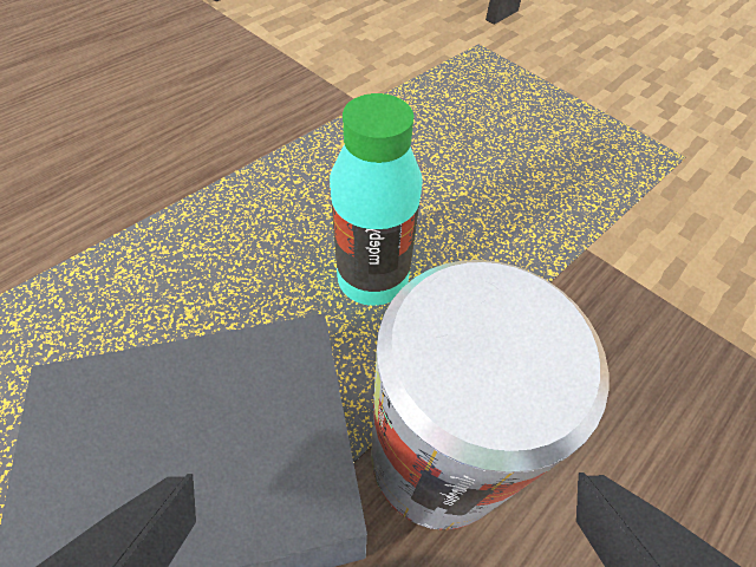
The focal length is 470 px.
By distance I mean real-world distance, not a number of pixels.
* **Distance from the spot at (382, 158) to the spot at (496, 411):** 4.7 inches
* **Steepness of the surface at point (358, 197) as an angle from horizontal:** 68°
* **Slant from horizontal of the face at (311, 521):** 0°
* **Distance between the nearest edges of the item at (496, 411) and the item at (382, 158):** 2.3 inches
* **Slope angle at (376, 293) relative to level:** 89°
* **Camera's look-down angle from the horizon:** 56°
